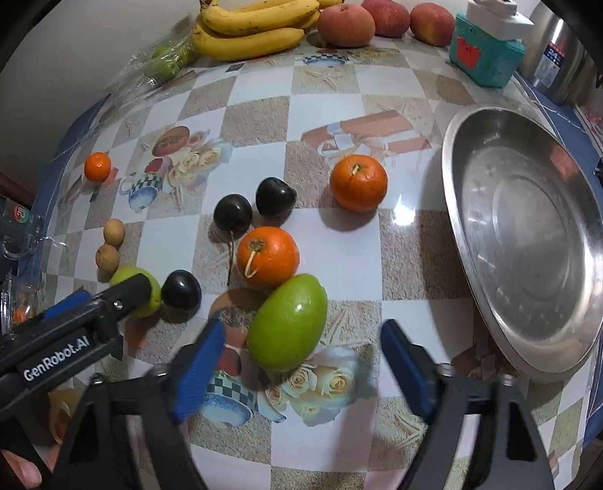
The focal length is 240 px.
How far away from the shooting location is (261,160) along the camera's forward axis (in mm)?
179

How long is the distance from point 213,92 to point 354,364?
0.298 metres

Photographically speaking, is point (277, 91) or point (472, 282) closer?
point (472, 282)

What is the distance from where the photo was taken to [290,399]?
12.5cm

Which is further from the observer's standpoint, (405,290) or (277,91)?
(277,91)

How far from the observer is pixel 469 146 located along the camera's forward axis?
14.3 centimetres

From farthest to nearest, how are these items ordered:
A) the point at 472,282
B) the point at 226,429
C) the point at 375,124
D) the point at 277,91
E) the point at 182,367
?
the point at 277,91
the point at 375,124
the point at 226,429
the point at 472,282
the point at 182,367

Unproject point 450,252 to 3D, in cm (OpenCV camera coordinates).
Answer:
(10.0, 0.4, 13.7)

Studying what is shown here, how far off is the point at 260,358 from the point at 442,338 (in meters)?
0.111

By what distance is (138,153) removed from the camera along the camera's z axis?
0.218 m

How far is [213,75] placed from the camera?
23.7 centimetres

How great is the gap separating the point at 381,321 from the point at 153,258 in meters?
0.180

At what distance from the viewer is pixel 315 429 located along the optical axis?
116 millimetres

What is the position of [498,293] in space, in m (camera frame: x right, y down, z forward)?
(0.140, 0.031, 0.122)

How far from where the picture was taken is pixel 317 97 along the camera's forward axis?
191 millimetres

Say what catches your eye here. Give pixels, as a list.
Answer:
- metal pot (560, 58)
- teal toy (486, 51)
- steel tray (525, 240)

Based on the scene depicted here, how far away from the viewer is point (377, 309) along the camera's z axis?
0.441ft

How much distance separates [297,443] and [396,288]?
12.1 centimetres
